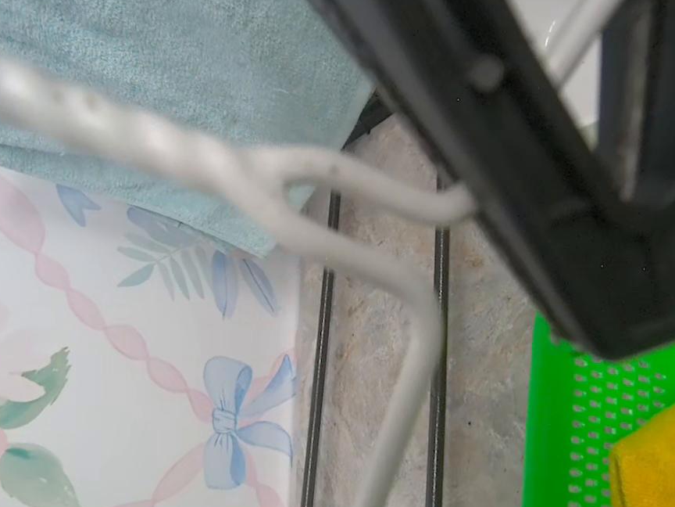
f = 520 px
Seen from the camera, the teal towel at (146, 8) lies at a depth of 0.408 m.
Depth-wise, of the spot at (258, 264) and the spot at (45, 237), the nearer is the spot at (45, 237).
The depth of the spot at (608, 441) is 0.259 m.
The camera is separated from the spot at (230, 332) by 0.661 m.
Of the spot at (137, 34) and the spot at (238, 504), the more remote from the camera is the spot at (238, 504).
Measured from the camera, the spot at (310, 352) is 0.641 m away.
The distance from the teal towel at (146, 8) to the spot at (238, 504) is 0.474 m.
